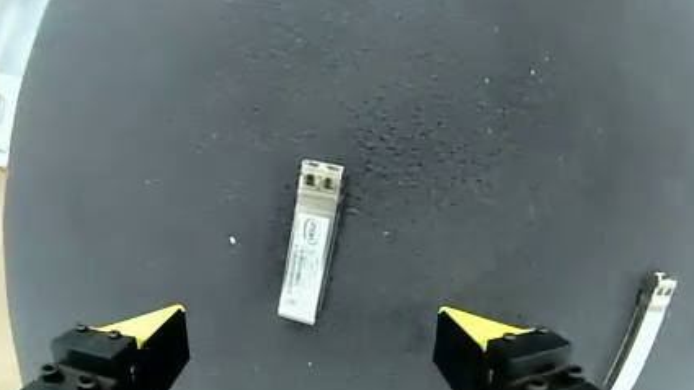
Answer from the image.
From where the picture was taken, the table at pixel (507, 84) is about 10.5 cm away.
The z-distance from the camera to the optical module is 11.6 cm.
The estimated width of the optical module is 1.5 cm.
